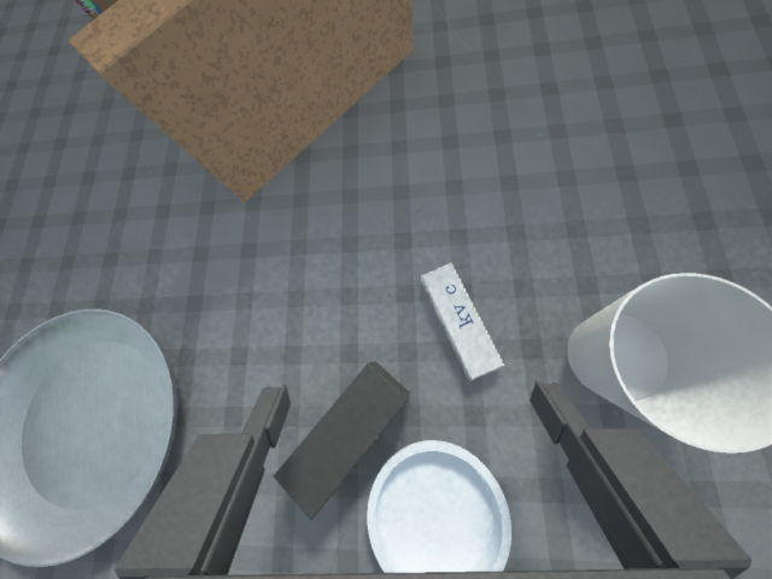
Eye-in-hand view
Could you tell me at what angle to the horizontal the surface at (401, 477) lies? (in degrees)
0 degrees.
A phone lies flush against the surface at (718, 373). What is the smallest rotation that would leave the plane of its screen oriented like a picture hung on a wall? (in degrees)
11 degrees.
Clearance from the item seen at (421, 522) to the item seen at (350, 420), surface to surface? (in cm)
1.3 cm.
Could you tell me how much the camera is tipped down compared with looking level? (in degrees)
76 degrees.
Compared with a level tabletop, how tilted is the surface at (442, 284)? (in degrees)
0 degrees.
